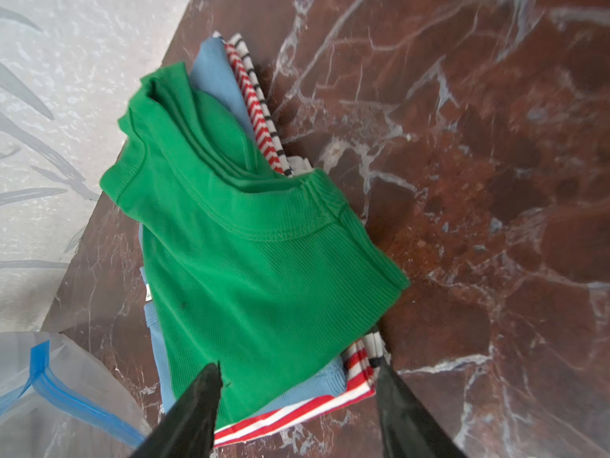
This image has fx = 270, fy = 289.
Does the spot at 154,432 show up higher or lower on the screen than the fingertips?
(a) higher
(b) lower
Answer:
b
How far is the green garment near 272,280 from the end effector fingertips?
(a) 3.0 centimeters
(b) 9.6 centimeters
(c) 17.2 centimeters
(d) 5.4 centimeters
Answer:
d
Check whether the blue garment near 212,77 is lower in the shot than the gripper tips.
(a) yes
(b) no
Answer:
b
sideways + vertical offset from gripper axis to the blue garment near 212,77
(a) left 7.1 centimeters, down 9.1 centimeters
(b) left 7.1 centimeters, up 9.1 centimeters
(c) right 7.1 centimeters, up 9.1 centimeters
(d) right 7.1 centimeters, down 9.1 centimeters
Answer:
b
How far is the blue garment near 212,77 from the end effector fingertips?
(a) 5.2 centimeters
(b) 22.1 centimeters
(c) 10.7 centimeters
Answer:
b
